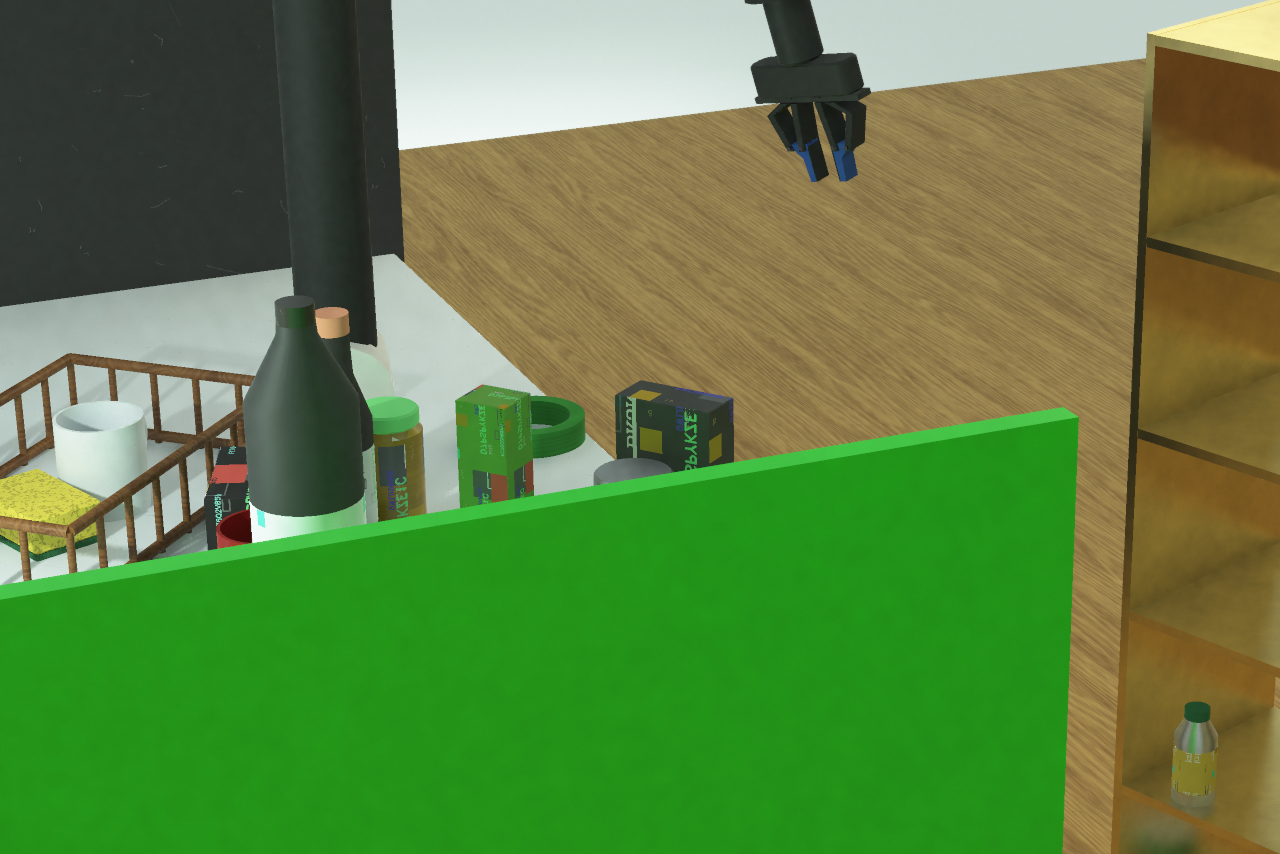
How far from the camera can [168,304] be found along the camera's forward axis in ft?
10.360

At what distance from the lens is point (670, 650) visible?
1.826 meters

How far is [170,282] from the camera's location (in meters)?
3.224

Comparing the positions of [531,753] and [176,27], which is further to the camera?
[176,27]

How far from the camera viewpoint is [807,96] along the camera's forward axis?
2549 mm

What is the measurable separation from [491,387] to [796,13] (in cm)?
46.6

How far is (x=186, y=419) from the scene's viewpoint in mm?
2829

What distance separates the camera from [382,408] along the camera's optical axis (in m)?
2.498

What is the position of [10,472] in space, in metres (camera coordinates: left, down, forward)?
(0.583, 0.042, 2.698)

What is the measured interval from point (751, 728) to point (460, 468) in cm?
50.7

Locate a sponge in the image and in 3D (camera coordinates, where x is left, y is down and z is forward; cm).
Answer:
(44,506), at (51.7, 6.9, 252.9)

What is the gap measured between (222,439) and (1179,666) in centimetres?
131.6

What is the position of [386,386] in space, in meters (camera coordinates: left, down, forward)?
(0.222, -0.035, 2.549)

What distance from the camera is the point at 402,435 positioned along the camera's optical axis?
8.152 feet

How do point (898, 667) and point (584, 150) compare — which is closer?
point (898, 667)

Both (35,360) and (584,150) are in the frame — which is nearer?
(35,360)

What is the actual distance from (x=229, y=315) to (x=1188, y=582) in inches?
46.67

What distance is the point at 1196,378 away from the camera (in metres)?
3.370
